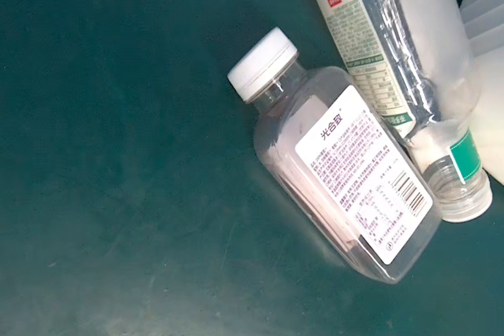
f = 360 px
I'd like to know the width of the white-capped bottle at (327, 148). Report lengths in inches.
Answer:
I'd put it at 2.7 inches.
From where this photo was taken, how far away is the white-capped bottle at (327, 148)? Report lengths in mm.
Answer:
Maybe 205 millimeters.
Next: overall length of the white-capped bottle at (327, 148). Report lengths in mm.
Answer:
Roughly 155 millimeters.
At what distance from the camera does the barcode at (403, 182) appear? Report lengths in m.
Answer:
Estimated at 0.225 meters.
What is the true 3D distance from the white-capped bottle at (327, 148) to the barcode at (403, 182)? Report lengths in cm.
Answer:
Roughly 5.7 centimeters in a straight line.
